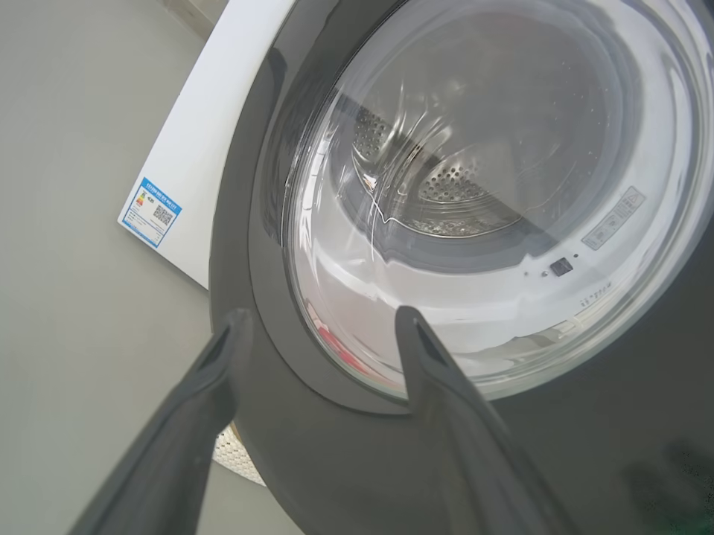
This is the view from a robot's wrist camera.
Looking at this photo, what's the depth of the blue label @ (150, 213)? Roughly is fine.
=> I'd estimate 54 centimeters.
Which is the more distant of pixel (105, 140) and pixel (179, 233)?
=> Pixel (105, 140) sits farther back.
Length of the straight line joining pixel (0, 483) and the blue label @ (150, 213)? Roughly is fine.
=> Roughly 38 centimeters.
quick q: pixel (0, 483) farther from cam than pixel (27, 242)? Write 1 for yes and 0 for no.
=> 0
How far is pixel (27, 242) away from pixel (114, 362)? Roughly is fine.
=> Just about 21 centimeters.
